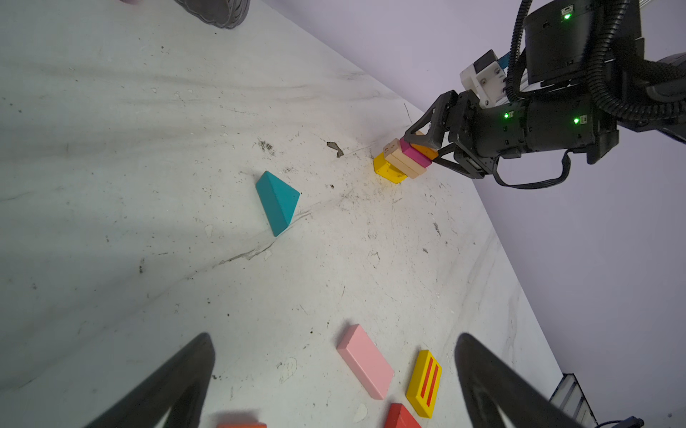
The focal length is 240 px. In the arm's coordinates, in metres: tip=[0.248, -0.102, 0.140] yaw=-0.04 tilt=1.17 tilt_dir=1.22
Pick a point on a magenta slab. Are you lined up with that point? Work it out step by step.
Magenta slab: at (415, 155)
Where the gripper would land if lowered vertically: (232, 370)
Error right in the picture: about 0.201 m
Error up in the picture: about 0.277 m
Picture right, in the arm's axes = (cos(yaw), sin(yaw)) = (cos(-0.04), sin(-0.04)) = (0.999, -0.040)
Picture up, in the arm's axes = (-sin(yaw), cos(yaw)) = (0.040, 0.999)
Move = error right * picture right + error up * picture up = 0.201 * (0.999, -0.040) + 0.277 * (0.040, 0.999) = (0.212, 0.269) m
New position = tip + move = (0.248, -0.102) + (0.212, 0.269) = (0.460, 0.167) m
Length of the move = sqrt(0.212^2 + 0.269^2) = 0.342 m
Lined up (within 0.02 m)? 0.342 >= 0.02, so no
